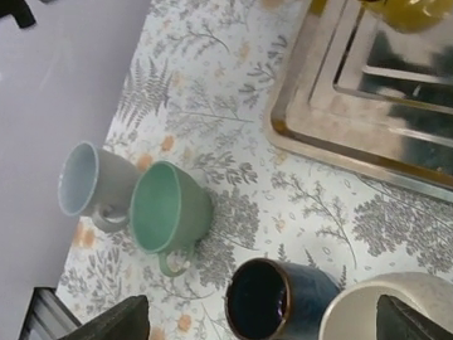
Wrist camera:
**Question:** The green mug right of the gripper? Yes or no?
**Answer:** No.

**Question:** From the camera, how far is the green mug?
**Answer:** 53.3 centimeters.

